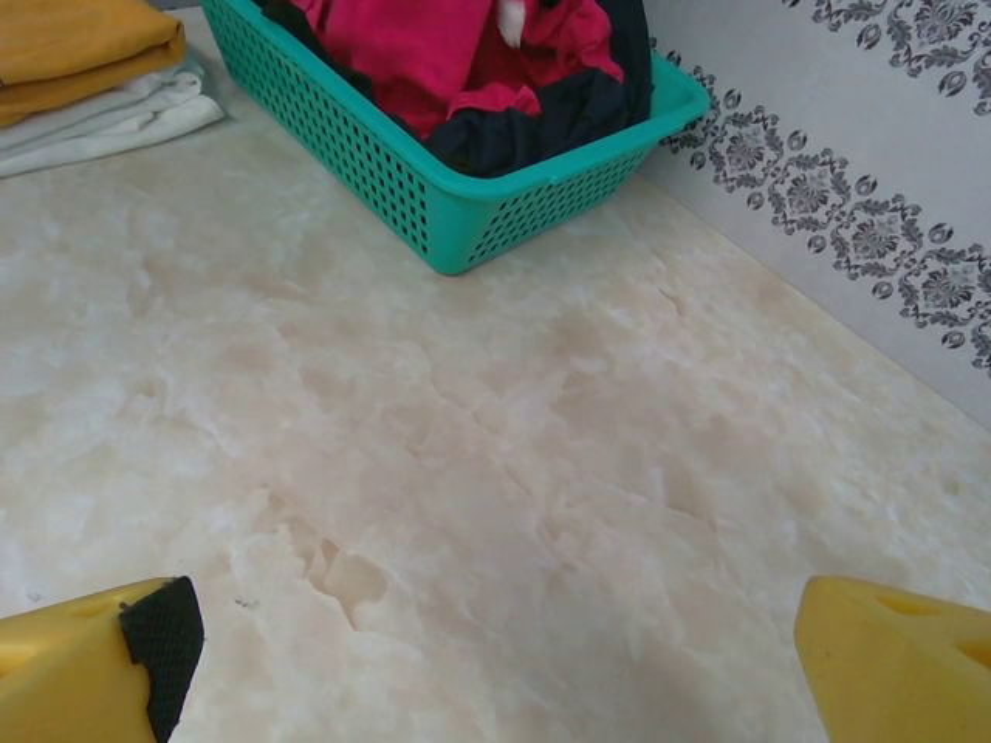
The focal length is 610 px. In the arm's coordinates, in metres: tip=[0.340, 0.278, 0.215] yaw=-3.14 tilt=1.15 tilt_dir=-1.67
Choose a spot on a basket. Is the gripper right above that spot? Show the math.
Basket: at (459, 220)
Where the gripper would land: below the picture
Gap right in the picture ≈ 0.005 m
Gap up in the picture ≈ 0.265 m
Picture right, in the arm's axes = (cos(yaw), sin(yaw)) = (cos(-3.14), sin(-3.14)) = (-1.000, -0.002)
Picture up, in the arm's axes = (-sin(yaw), cos(yaw)) = (0.002, -1.000)
Move = gap right × picture right + gap up × picture up = 0.005 × (-1.000, -0.002) + 0.265 × (0.002, -1.000) = (-0.004, -0.265) m
Goal = tip + move = (0.340, 0.278) + (-0.004, -0.265) = (0.336, 0.013) m
Length of the move = √((-0.004)² + (-0.265)²) = 0.265 m
Lined up (within 0.02 m)? 0.265 ≥ 0.02, so no
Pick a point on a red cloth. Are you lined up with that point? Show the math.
Red cloth: at (435, 58)
Where the gripper would land: below the picture
Gap right in the picture ≈ -0.021 m
Gap up in the picture ≈ 0.401 m
Picture right, in the arm's axes = (cos(yaw), sin(yaw)) = (cos(-3.14), sin(-3.14)) = (-1.000, -0.002)
Picture up, in the arm's axes = (-sin(yaw), cos(yaw)) = (0.002, -1.000)
Move = gap right × picture right + gap up × picture up = -0.021 × (-1.000, -0.002) + 0.401 × (0.002, -1.000) = (0.022, -0.401) m
Goal = tip + move = (0.340, 0.278) + (0.022, -0.401) = (0.362, -0.123) m
Length of the move = √(0.022² + (-0.401)²) = 0.402 m
Lined up (within 0.02 m)? 0.402 ≥ 0.02, so no
